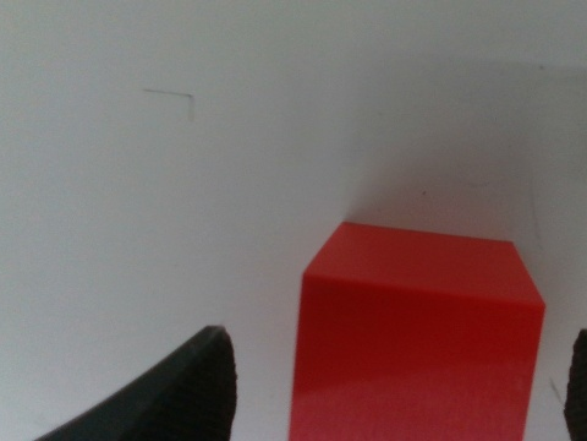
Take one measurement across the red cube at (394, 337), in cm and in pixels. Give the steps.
Physical size ≈ 4.7 cm
Opposite edges: (297, 329), (537, 351)
Size in the image = √((537 - 297)² + (351 - 329)²) = 241 px
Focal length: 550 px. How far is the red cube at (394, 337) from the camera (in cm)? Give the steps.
Depth = focal length × physical size / size in the image = 550 × 4.7 / 241 = 10.7 cm
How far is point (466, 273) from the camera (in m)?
0.122
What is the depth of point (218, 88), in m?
0.153
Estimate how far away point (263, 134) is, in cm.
15.4
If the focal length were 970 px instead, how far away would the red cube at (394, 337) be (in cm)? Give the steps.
Depth = focal length × physical size / size in the image = 970 × 4.7 / 241 = 18.9 cm
